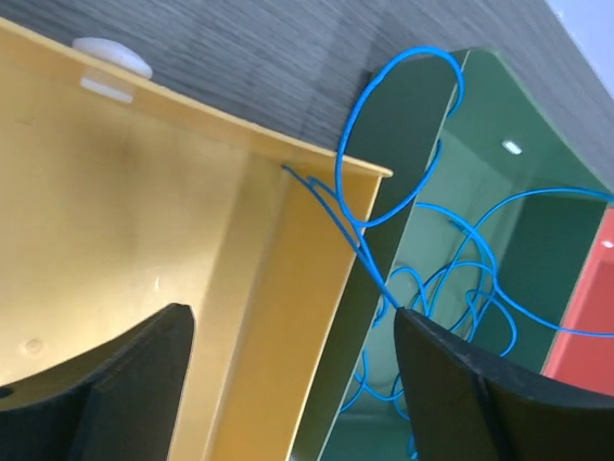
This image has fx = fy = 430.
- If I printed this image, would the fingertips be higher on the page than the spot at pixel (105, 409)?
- yes
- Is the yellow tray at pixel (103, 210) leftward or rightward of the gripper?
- left
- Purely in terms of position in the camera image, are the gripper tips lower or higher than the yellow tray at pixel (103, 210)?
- lower
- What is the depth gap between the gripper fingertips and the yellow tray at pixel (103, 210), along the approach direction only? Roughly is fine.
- about 37 millimetres
